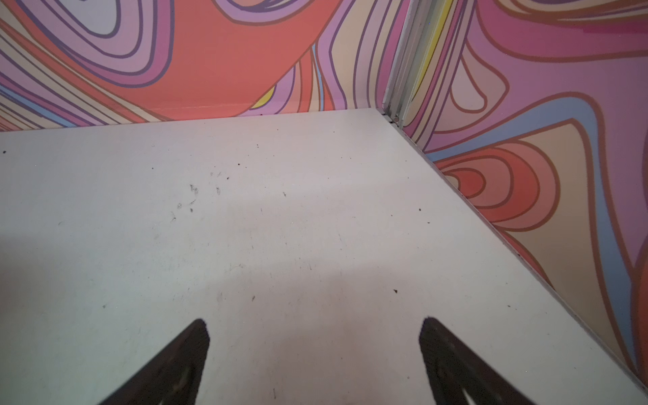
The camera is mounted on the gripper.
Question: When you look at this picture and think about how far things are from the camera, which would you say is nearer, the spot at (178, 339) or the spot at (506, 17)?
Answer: the spot at (178, 339)

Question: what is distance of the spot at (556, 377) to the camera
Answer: 15.6 cm

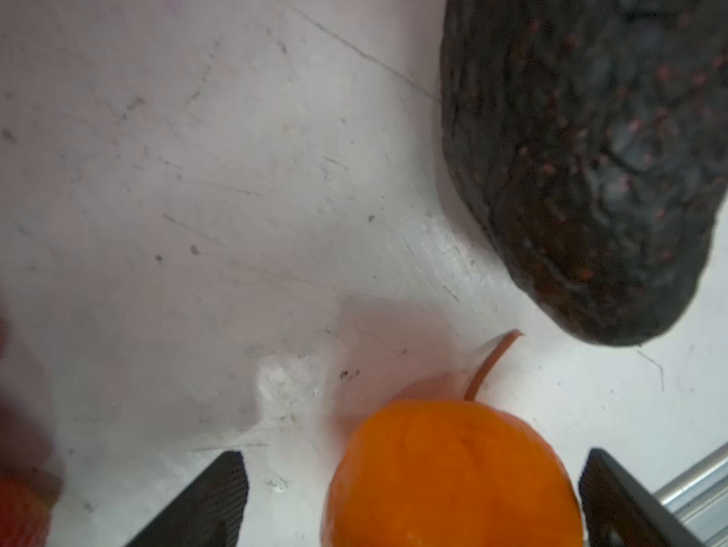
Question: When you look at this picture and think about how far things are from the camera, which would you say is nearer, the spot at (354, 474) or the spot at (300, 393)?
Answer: the spot at (354, 474)

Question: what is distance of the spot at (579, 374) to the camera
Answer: 12.2 cm

